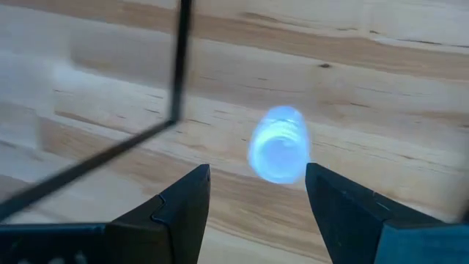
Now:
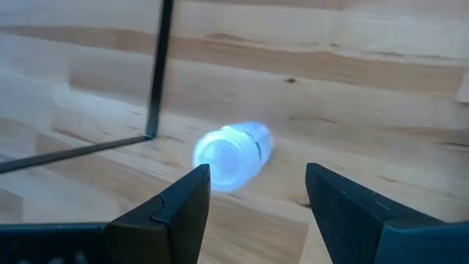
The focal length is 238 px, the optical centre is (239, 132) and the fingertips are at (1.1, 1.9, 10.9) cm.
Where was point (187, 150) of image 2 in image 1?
[215, 133]
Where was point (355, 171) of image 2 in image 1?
[379, 150]
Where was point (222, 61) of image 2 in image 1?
[253, 43]
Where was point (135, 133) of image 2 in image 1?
[155, 116]
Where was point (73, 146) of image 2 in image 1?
[83, 130]
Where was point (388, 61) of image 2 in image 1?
[425, 49]
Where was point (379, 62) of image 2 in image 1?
[417, 51]
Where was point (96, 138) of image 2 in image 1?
[109, 121]
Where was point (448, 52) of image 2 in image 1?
out of view
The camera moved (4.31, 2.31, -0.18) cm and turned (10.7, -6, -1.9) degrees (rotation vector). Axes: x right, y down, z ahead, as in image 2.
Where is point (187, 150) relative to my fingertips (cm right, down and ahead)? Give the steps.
Match in image 1: (215, 133)
Lens distortion: small
With the camera's turn undone = (215, 133) rotated by (-10.7, 6, 1.9) degrees = (239, 178)
Disparity in x = 239 - 187 = 52 px
Pixels from centre = 239 - 239 = 0 px
Depth = (focal length · move right - pixels from centre · move ahead) / disparity = (238 · 4.31 - 0 · (-0.18)) / 52 = (1025.78 - 0) / 52 = 1025.78 / 52 = 19.7 cm
Right of the camera = (x - centre x) · depth / focal length = (187 - 239) · 19.7 / 238 = -4.3 cm
Down from the camera = (y - centre y) · depth / focal length = (150 - 132) · 19.7 / 238 = 1.5 cm
From the fingertips = (right, down, depth) - fingertips = (-4.3, 1.5, 19.7) - (1.1, 1.9, 10.9) = (-5.4, -0.4, 8.8) cm
Between the fingers? no
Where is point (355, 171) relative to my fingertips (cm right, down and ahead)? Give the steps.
Match in image 1: (379, 150)
Lens distortion: small
With the camera's turn undone = (379, 150) rotated by (-10.7, 6, 1.9) degrees = (419, 205)
Disparity in x = 419 - 355 = 64 px
Pixels from centre = 419 - 239 = 180 px
Depth = (focal length · move right - pixels from centre · move ahead) / disparity = (238 · 4.31 - 180 · (-0.18)) / 64 = (1025.78 - (-32.4)) / 64 = 1058.18 / 64 = 16.5 cm
Right of the camera = (x - centre x) · depth / focal length = (355 - 239) · 16.5 / 238 = 8.0 cm
Down from the camera = (y - centre y) · depth / focal length = (171 - 132) · 16.5 / 238 = 2.7 cm
From the fingertips = (right, down, depth) - fingertips = (8.0, 2.7, 16.5) - (1.1, 1.9, 10.9) = (6.9, 0.8, 5.6) cm
Between the fingers? no
